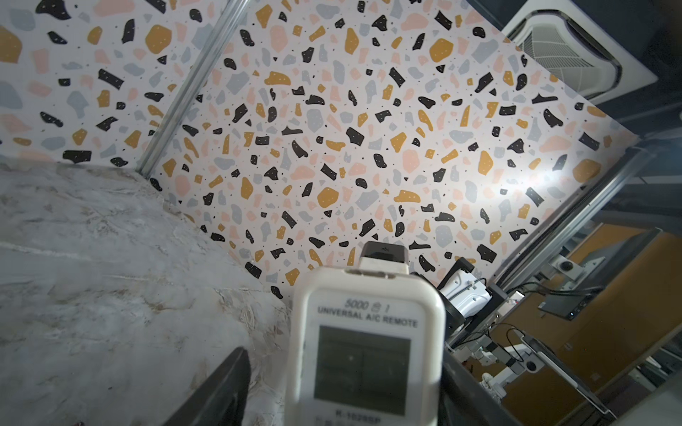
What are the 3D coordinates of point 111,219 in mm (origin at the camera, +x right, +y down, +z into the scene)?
(-472, -10, 500)

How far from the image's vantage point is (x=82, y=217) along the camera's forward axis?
0.458m

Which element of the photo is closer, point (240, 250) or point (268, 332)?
point (268, 332)

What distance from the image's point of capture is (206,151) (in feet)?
2.401

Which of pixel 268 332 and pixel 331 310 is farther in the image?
pixel 268 332

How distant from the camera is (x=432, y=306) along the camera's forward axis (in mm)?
74

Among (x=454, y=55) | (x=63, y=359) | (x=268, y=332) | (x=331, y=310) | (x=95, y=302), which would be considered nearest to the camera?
(x=331, y=310)

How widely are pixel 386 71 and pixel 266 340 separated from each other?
733 millimetres

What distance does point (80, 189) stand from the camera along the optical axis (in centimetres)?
50.3

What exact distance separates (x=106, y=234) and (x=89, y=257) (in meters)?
0.070

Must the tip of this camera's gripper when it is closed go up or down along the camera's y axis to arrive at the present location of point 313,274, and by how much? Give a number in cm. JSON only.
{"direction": "up", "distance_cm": 3.5}

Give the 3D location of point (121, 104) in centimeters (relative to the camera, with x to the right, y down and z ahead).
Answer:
(-51.8, -27.1, 57.6)

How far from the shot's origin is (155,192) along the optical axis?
673mm

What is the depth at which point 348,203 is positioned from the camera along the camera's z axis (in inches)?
28.66

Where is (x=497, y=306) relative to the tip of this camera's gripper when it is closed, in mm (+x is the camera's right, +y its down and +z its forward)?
(264, 76, 297)

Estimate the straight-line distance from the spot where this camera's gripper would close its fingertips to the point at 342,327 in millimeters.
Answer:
26

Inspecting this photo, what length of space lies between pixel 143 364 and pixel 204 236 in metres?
0.378

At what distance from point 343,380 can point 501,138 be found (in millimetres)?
814

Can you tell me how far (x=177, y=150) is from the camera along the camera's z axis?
73.6 cm

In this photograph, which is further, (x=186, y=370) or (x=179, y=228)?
(x=179, y=228)

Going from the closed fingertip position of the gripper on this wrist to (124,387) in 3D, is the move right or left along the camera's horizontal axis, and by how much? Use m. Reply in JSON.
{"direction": "left", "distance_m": 0.275}

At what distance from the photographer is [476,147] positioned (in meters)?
0.690

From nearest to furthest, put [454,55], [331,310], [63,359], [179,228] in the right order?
1. [331,310]
2. [63,359]
3. [179,228]
4. [454,55]

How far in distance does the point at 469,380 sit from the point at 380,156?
26.97 inches

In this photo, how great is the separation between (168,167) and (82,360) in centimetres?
58.4

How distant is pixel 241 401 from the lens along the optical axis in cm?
8.7

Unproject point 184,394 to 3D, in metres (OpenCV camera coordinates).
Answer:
(-0.223, 0.234, 0.350)
